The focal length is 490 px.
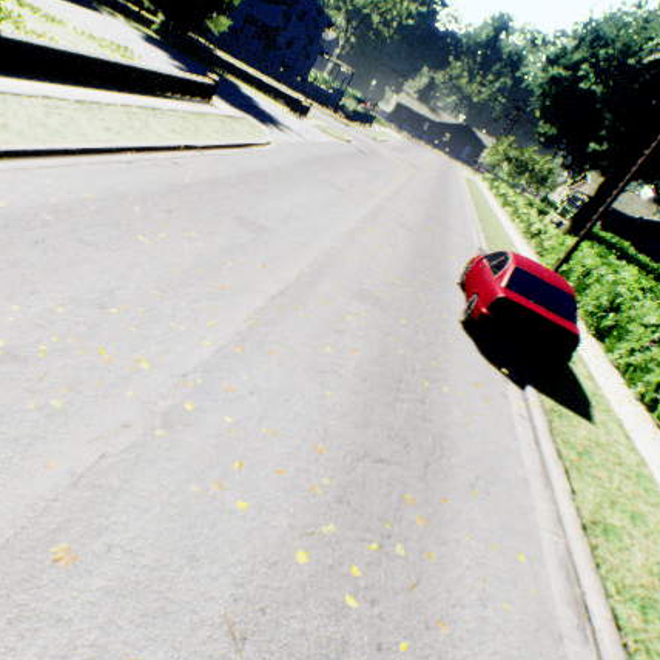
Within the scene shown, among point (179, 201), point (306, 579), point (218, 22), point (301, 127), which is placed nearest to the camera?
point (306, 579)

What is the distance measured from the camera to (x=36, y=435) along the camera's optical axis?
3.43 meters

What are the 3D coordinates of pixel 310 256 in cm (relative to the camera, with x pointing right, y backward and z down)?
(-42, -955, -146)

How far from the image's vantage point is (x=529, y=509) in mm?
6278

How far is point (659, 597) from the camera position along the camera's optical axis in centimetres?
599

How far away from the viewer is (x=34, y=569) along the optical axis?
2802mm

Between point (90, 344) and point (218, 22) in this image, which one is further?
point (218, 22)

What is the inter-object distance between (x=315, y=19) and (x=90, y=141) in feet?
193

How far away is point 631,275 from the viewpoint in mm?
23470

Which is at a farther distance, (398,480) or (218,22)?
(218,22)

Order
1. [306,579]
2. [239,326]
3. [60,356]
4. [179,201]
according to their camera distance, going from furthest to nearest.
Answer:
[179,201] > [239,326] > [60,356] > [306,579]

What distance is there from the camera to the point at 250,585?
3.52 m

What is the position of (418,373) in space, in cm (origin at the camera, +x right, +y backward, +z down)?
(127, -772, 61)

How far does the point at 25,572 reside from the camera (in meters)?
2.76

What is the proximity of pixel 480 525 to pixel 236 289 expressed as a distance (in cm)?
405

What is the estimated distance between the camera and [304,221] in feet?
37.3

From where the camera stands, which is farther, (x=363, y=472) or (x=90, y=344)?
(x=363, y=472)

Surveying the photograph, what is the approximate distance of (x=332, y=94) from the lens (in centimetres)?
6050

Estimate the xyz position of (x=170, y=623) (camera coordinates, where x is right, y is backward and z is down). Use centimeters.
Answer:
(-97, -303, 173)

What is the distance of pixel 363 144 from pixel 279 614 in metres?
34.6

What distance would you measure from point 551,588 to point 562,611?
218mm

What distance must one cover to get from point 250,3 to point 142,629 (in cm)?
5590

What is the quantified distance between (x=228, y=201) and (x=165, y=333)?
540cm
